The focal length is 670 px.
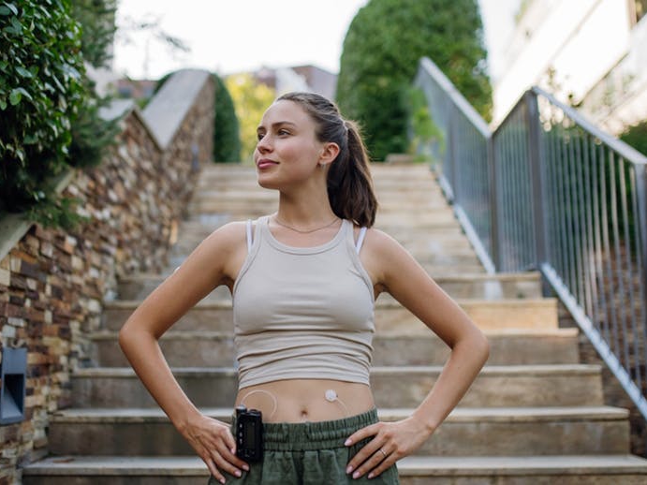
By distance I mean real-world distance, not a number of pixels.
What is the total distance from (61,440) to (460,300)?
2.20 meters

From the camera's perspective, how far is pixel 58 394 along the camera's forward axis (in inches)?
116

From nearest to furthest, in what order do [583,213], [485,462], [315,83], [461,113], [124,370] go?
[485,462] → [124,370] → [583,213] → [461,113] → [315,83]

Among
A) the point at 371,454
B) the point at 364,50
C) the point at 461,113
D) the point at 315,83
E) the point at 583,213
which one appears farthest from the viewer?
the point at 315,83

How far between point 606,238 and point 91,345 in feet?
8.59

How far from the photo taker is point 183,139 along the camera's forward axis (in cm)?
587

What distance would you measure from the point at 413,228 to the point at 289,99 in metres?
3.87

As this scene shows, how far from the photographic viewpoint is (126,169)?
13.4 ft

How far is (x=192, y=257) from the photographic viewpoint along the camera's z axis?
1.49 m

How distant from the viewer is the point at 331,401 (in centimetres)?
135

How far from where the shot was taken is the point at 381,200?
587 cm

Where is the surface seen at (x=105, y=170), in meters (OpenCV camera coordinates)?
(-1.21, -0.40, 3.68)

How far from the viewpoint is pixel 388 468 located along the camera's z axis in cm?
134

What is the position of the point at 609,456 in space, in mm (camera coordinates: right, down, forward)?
(1151, 864, 2777)

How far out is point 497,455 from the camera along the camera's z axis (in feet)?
9.16

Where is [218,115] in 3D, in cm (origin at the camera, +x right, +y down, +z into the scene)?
(-127, -153, 806)

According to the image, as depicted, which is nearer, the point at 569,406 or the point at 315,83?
the point at 569,406

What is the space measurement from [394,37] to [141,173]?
19.3 feet

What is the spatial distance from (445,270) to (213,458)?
140 inches

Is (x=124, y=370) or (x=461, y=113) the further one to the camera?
(x=461, y=113)

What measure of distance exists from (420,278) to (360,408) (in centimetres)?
32

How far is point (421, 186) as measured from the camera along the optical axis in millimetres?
6364

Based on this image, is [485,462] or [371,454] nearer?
[371,454]
